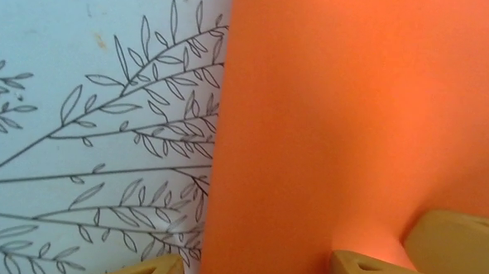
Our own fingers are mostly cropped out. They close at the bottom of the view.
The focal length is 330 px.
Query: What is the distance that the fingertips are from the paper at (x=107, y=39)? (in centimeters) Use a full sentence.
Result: The paper at (x=107, y=39) sits 7.1 centimetres from the gripper's fingertips.
